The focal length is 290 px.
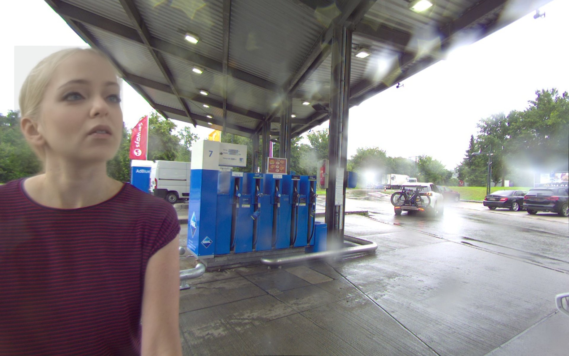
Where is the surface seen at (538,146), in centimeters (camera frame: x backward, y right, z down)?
(-4347, 3746, -486)

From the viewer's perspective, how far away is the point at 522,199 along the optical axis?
17664mm

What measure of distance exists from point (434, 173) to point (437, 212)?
7248 cm

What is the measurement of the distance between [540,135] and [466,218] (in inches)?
2053

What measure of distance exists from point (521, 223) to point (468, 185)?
115ft

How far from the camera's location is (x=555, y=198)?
53.7ft

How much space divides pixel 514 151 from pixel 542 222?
1568 inches

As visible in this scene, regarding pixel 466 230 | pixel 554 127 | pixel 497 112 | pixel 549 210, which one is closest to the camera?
pixel 466 230

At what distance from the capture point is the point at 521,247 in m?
7.10

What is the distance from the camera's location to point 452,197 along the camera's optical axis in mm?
30921

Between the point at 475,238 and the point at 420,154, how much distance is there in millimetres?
76775

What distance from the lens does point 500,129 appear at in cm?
4803

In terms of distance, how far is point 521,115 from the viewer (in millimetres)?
43188

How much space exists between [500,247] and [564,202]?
1446 cm

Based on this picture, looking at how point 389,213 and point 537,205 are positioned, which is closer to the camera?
point 389,213

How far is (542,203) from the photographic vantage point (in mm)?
16539

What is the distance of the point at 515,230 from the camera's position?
9.64 m

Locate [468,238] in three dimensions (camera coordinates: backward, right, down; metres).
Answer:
(-7.90, 4.92, 1.53)

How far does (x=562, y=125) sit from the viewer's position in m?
40.4

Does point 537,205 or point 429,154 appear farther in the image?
point 429,154

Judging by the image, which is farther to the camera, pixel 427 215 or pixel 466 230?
pixel 427 215

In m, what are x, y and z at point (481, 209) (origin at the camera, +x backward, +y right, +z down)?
(-18.05, 12.03, 1.75)

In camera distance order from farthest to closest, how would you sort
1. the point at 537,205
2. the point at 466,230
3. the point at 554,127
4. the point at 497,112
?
1. the point at 497,112
2. the point at 554,127
3. the point at 537,205
4. the point at 466,230
